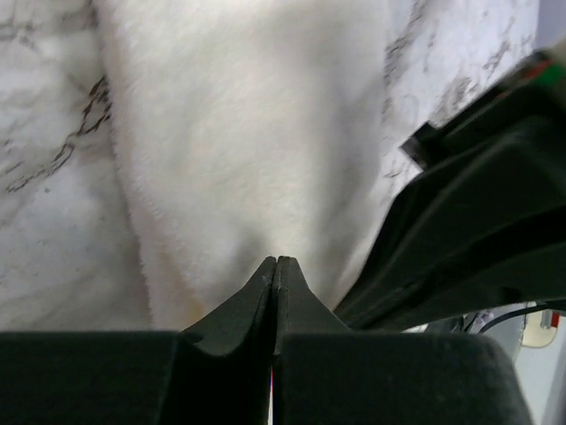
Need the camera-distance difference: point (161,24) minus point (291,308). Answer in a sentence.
The range offset of point (161,24) beyond point (291,308) is 2.9 centimetres.

